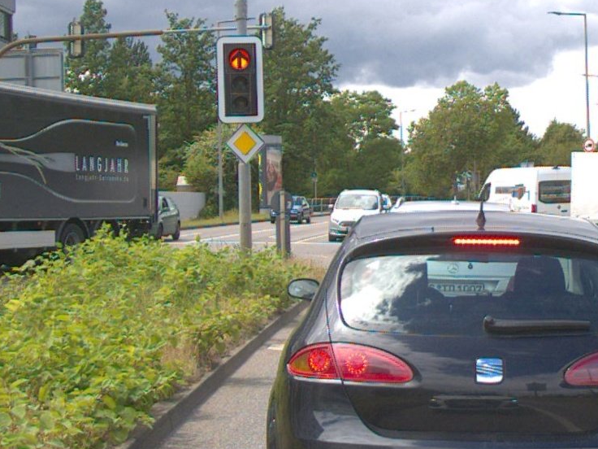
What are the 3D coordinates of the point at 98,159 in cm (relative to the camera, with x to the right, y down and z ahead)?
(-414, -130, 2786)

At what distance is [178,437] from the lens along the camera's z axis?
8.58 metres

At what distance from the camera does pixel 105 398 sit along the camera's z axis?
23.3 feet

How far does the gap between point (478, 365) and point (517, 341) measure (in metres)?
0.17

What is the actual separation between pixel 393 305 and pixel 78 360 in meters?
3.20

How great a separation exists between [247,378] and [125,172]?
18021 mm

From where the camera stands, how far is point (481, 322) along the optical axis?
5270 mm

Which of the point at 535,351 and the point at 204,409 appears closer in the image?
the point at 535,351

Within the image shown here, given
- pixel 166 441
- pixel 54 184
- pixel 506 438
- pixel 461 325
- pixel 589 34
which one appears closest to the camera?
pixel 506 438

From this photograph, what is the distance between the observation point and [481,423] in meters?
4.66

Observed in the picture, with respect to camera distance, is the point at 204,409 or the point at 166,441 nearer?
the point at 166,441

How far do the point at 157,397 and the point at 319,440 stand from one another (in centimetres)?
331

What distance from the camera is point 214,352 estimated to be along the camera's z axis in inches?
449

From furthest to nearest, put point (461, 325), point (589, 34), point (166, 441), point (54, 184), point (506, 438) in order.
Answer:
point (589, 34), point (54, 184), point (166, 441), point (461, 325), point (506, 438)

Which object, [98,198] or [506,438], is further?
[98,198]

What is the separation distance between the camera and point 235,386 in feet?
35.1

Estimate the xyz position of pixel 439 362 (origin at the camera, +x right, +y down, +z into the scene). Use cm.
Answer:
(51, 48, 478)

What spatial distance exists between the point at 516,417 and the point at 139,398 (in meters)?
3.57

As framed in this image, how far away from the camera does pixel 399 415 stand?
4.81 m

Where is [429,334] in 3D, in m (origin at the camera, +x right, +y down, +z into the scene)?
(0.49, 0.40, 4.95)

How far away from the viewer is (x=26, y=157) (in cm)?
2551

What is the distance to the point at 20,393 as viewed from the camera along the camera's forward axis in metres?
6.88

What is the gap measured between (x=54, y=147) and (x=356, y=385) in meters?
22.1
